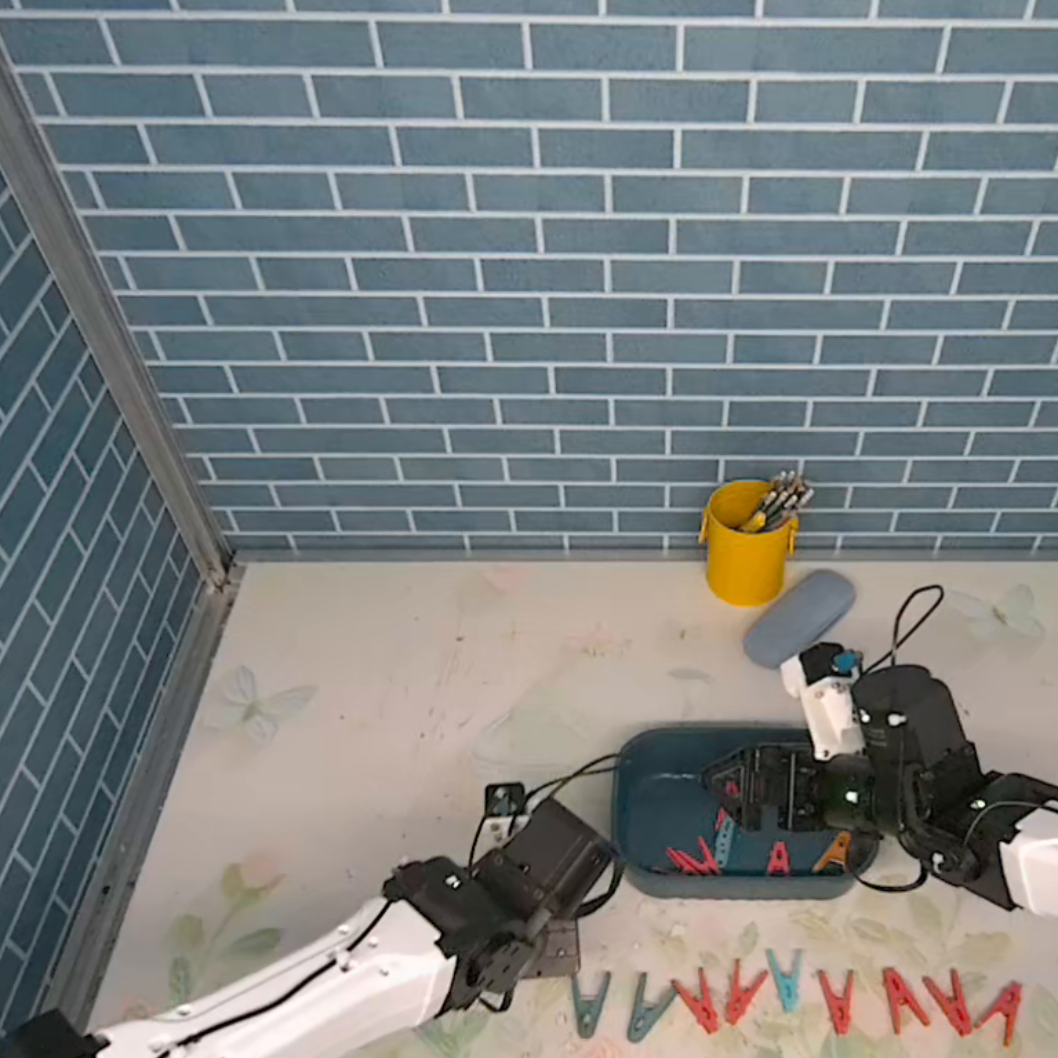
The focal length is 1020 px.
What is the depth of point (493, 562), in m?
1.27
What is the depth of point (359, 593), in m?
1.20
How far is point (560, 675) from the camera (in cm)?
112.2
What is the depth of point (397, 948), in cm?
55.4
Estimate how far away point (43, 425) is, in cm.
93.6
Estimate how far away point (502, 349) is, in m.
1.05
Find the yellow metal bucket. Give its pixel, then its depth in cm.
(748, 567), 117.0 cm
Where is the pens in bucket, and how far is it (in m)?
(788, 494), 1.057 m
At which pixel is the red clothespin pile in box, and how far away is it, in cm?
(781, 857), 96.1 cm
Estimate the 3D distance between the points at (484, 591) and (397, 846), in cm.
34.1
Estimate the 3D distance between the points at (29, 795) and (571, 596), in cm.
57.6
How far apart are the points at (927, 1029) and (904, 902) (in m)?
0.12
